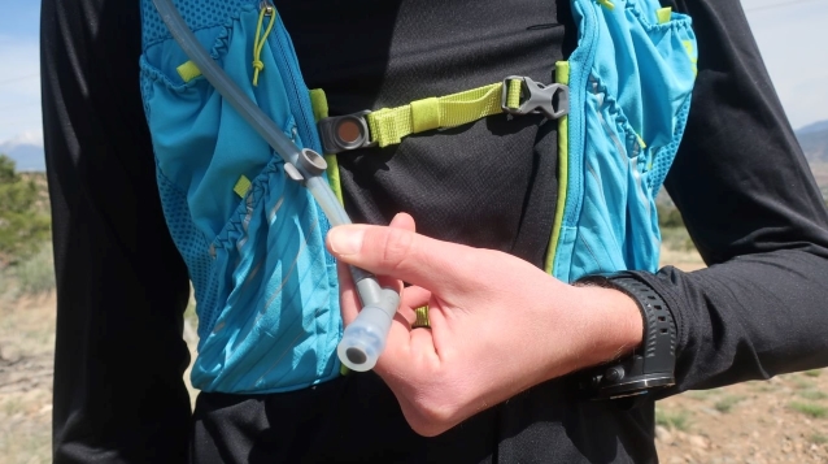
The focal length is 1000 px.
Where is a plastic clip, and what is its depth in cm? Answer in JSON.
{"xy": [537, 98], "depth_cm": 59.6}
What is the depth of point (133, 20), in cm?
61.5
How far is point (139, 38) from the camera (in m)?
0.619
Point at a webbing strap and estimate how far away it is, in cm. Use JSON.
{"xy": [440, 112], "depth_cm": 59.8}
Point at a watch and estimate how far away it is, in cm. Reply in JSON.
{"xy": [643, 358], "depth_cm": 58.9}
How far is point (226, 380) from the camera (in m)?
0.611
